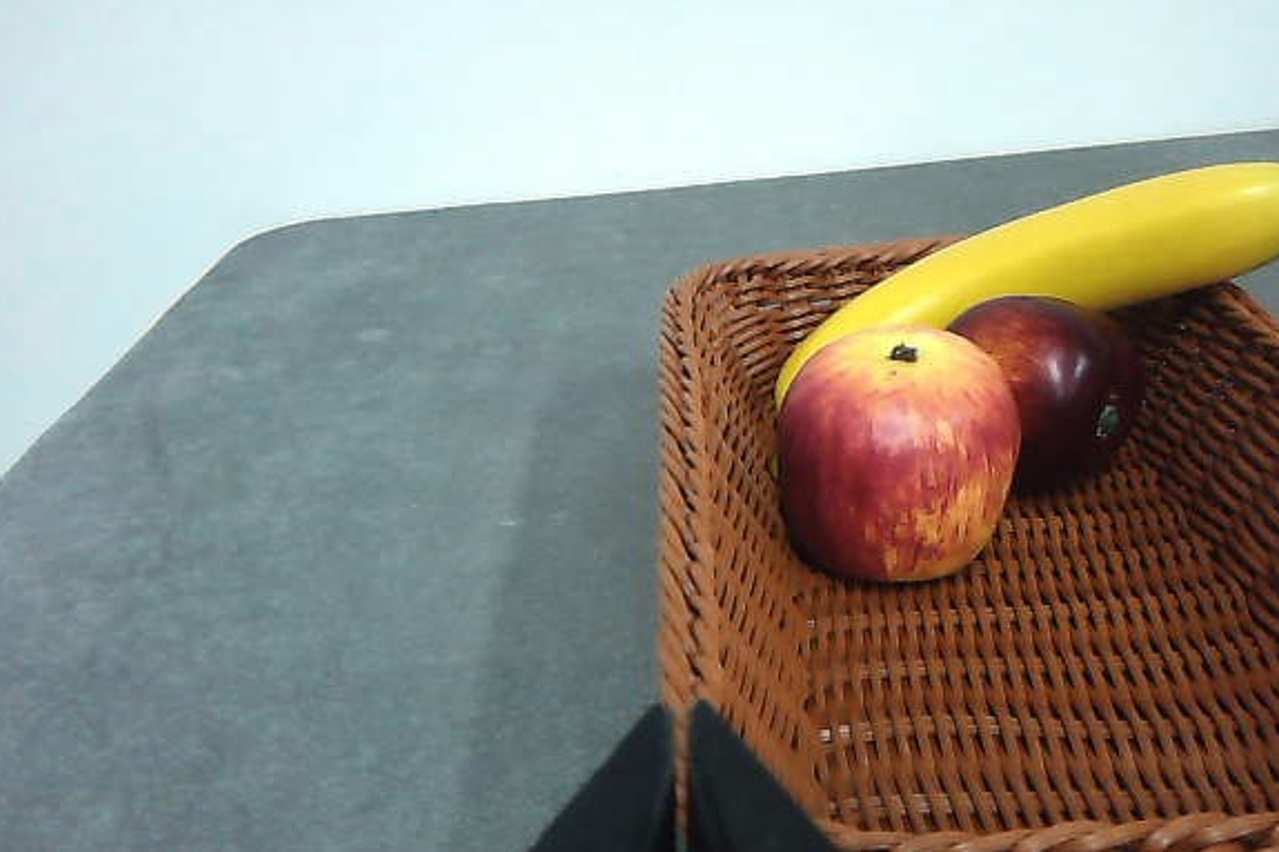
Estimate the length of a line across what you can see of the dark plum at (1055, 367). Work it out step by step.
Actual size ≈ 5.6 cm
Edge pixels: (1022, 297), (1095, 451)
Apparent size = √((1095 - 1022)² + (451 - 297)²) = 170 px
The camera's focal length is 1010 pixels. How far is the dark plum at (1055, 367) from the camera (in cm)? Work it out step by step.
Distance = focal length · actual size / apparent size = 1010 · 5.6 / 170 = 33.3 cm
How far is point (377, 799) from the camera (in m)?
0.270
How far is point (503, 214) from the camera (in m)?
0.691
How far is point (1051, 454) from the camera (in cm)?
32.6
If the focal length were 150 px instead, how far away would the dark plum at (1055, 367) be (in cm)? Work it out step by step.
Distance = focal length · actual size / apparent size = 150 · 5.6 / 170 = 4.9 cm
